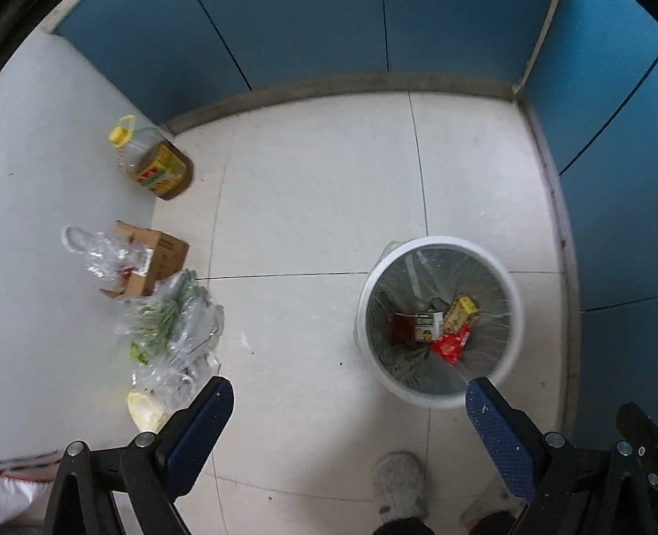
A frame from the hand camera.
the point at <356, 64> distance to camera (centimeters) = 68
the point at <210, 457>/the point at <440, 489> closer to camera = point at <440, 489>
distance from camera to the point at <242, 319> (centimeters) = 74
